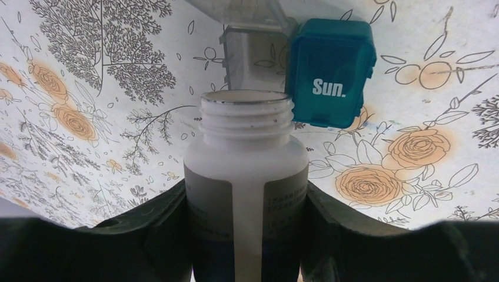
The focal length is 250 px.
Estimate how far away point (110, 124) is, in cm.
20.1
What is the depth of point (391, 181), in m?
0.153
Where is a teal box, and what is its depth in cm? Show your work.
Pixel: (331, 63)
Opposite edges: (326, 126), (335, 19)
Size in the image = √((335 − 326)² + (126 − 19)²) = 107 px
Actual size ≈ 4.1 cm
Distance from the camera = focal length × actual size / size in the image = 250 × 4.1 / 107 = 9.6 cm
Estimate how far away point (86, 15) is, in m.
0.136
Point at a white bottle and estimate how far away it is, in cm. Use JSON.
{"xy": [246, 160], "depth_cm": 8.3}
